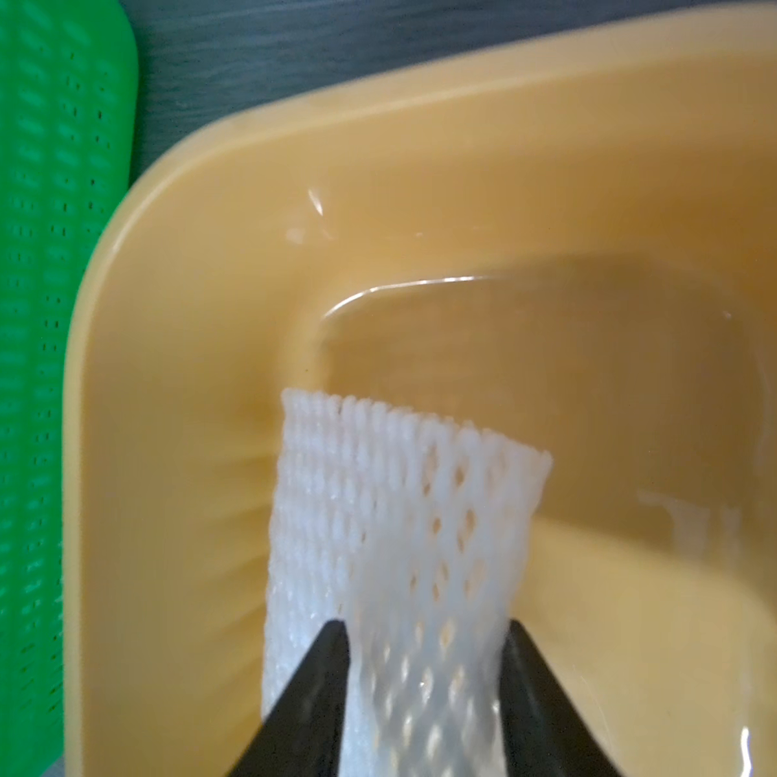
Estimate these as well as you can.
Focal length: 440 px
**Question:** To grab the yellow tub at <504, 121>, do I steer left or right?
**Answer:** right

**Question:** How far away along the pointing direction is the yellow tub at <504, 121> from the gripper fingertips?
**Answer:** approximately 16 mm

